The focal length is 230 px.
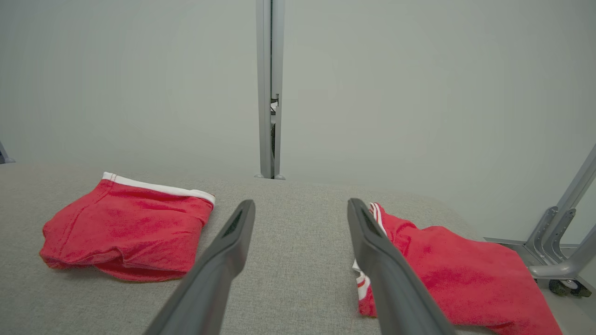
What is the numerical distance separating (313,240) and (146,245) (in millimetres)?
179

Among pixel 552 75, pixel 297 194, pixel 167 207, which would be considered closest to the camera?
pixel 167 207

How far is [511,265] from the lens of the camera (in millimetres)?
255

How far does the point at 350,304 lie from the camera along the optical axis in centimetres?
20.9

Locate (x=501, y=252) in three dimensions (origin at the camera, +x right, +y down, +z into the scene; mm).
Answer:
(250, 106, 272)

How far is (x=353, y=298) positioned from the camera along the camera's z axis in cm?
21.4

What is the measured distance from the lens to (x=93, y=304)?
7.97 inches

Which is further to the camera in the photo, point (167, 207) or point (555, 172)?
point (555, 172)

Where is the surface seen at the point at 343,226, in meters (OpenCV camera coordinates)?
(0.062, 0.080, 0.309)

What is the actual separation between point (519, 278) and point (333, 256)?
20.2cm

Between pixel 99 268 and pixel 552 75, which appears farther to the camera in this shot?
pixel 552 75

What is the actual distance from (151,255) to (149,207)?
8.3 cm

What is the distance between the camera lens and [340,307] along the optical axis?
0.679 feet

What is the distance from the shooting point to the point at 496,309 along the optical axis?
0.204m

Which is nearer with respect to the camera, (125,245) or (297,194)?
(125,245)

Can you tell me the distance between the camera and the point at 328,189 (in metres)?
0.409

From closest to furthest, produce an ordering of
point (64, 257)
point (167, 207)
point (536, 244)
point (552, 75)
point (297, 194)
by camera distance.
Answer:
point (64, 257) < point (167, 207) < point (297, 194) < point (552, 75) < point (536, 244)

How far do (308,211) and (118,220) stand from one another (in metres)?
0.233

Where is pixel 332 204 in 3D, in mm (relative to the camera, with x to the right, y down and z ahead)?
(54, 60, 360)

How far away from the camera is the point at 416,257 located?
24.3cm

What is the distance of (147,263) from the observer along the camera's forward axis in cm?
21.3

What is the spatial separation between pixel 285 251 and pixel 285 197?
0.407 ft

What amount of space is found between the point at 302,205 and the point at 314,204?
0.021 m
